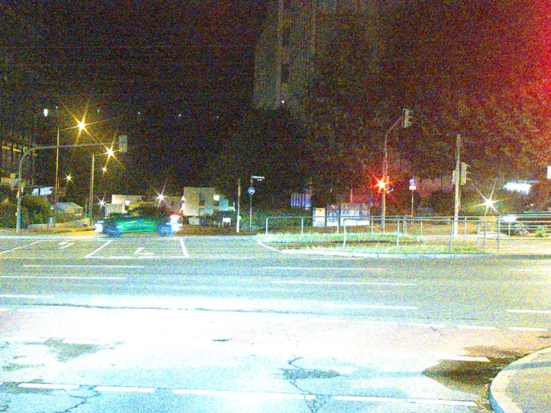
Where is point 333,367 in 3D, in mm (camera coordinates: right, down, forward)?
(570, 1533, 8195)

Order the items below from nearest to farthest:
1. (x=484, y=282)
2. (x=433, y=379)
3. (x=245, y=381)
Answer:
(x=245, y=381)
(x=433, y=379)
(x=484, y=282)

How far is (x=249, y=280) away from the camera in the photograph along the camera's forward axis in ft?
55.6

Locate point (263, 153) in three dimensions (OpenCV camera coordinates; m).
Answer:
(-0.85, -3.56, 58.28)

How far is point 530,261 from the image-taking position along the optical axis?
72.5ft

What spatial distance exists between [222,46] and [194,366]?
20.5m

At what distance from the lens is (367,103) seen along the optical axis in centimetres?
5569

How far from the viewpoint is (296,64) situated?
71548mm

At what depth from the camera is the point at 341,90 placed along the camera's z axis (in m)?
54.2

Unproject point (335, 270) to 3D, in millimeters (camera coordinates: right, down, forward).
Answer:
(1429, 1456, 19512)

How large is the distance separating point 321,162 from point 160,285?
4116 cm

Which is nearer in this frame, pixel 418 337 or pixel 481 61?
pixel 418 337

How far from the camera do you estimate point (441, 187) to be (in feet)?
208

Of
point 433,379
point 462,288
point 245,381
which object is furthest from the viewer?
point 462,288

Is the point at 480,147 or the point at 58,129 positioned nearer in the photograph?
the point at 480,147

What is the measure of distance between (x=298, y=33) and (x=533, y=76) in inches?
977

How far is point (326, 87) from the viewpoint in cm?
5480

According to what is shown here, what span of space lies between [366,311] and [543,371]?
15.7ft

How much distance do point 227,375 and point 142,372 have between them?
839 millimetres

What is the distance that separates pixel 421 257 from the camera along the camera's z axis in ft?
76.4

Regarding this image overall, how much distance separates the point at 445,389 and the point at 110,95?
25438 millimetres

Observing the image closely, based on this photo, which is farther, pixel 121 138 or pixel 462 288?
pixel 121 138

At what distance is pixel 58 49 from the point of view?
27.6 metres
